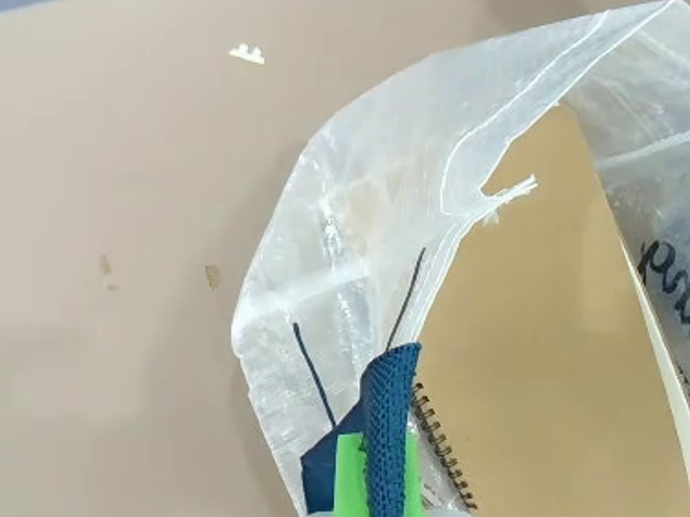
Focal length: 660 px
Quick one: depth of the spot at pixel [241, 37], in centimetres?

39.8 cm

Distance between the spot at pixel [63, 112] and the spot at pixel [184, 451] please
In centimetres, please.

20.7 cm

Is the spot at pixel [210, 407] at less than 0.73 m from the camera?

yes

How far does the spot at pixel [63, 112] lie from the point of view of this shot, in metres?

0.363 m

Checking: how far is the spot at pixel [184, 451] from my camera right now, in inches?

13.5 in

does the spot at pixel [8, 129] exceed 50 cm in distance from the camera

no

